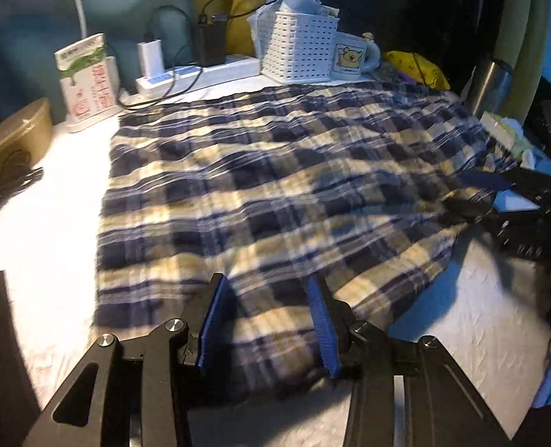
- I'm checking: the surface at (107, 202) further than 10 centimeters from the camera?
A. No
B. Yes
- B
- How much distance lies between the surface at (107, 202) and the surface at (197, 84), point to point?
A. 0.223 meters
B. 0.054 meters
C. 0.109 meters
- A
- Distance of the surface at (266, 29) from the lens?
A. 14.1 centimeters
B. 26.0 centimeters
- B
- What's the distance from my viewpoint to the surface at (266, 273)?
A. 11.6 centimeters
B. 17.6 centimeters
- A
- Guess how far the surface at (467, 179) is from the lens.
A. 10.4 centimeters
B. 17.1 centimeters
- B
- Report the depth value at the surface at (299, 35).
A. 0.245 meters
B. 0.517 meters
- A
